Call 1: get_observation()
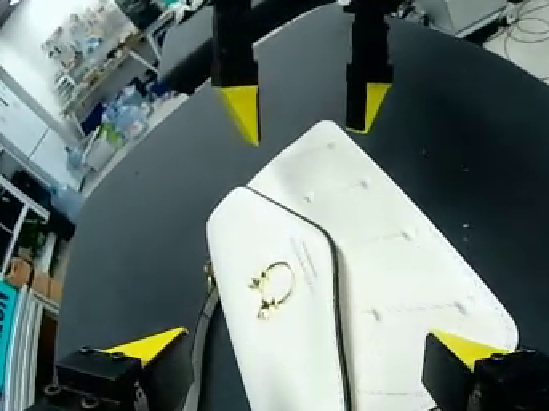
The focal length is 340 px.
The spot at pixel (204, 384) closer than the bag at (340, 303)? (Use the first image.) No.
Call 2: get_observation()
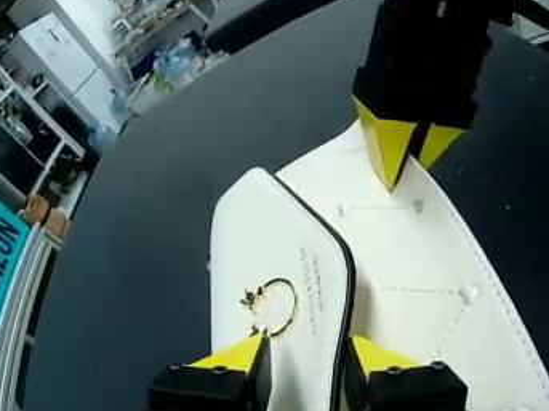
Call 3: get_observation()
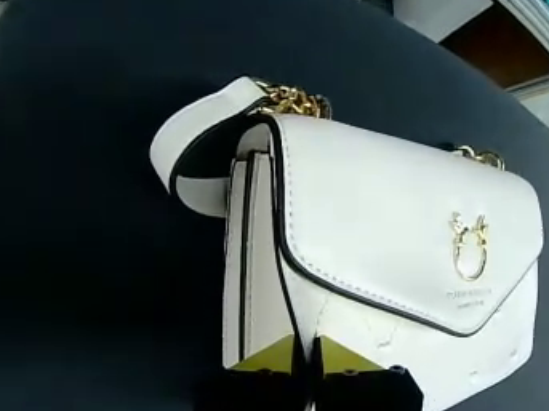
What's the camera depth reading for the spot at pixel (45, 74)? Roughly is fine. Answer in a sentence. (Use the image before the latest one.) From where the picture was taken, the spot at pixel (45, 74) is about 3.1 metres away.
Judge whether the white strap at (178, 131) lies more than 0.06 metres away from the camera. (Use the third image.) Yes.
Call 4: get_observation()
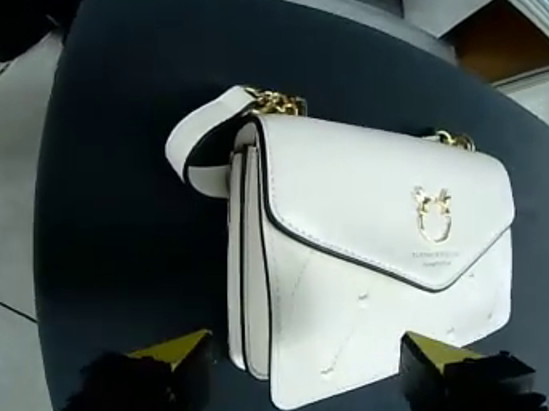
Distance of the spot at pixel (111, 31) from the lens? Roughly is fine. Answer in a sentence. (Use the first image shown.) The depth of the spot at pixel (111, 31) is 4.0 metres.
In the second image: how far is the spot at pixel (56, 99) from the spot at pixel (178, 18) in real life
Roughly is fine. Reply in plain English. Straight-line distance, the spot at pixel (178, 18) to the spot at pixel (56, 99): 2.0 metres.
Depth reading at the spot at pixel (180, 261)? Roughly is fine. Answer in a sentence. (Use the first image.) Measured from the camera, the spot at pixel (180, 261) is 0.3 metres away.
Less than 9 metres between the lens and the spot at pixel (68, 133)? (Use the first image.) Yes.
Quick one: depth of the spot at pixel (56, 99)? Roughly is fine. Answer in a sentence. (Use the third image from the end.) The distance from the camera to the spot at pixel (56, 99) is 3.2 metres.
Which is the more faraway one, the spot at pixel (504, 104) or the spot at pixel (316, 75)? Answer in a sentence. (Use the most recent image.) Ranking the spot at pixel (504, 104) and the spot at pixel (316, 75) by depth, the farther comes out as the spot at pixel (504, 104).
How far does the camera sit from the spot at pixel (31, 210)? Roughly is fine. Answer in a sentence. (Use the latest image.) The camera is separated from the spot at pixel (31, 210) by 0.7 metres.
